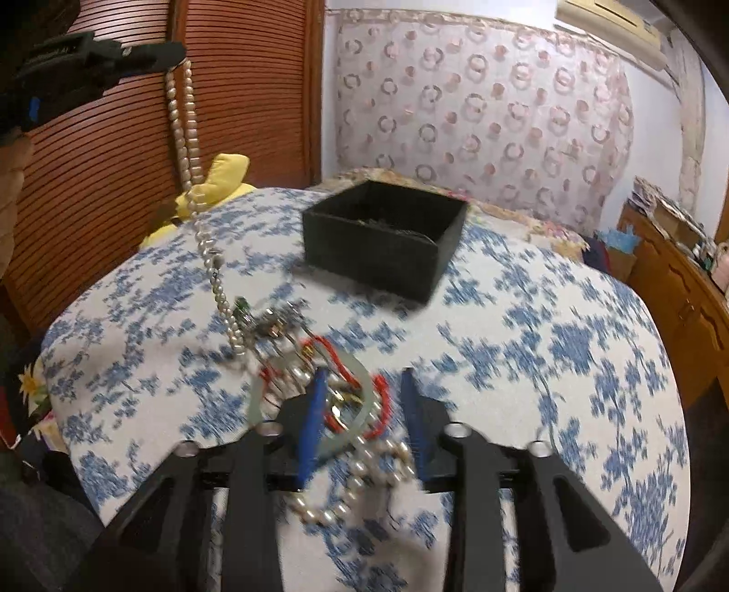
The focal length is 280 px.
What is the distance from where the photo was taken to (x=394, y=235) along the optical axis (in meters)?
0.204

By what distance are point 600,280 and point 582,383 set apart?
211 mm

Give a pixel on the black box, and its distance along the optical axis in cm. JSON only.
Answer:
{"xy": [382, 237], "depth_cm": 21.0}

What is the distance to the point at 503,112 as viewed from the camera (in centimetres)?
141.9

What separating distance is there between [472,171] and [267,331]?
2091mm

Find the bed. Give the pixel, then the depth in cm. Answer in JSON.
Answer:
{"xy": [569, 345], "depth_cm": 19.5}

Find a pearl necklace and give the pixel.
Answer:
(191, 150)

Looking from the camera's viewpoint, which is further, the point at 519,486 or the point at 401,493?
the point at 401,493

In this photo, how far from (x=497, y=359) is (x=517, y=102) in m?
2.078

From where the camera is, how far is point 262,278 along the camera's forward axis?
0.839 feet

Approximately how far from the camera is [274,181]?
114.2 centimetres

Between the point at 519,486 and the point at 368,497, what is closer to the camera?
the point at 519,486

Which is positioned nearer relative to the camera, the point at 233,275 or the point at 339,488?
the point at 339,488

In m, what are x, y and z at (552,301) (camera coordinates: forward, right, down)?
(0.241, 0.194, -0.006)

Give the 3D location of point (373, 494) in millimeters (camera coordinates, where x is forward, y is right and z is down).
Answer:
(119, 5, 95)

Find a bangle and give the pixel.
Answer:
(361, 409)

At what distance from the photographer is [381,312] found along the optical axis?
223 mm

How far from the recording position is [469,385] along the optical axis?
0.559ft

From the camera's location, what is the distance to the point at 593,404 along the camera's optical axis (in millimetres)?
149

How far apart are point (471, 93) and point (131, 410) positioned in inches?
88.01

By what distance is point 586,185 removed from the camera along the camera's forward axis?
4.537ft
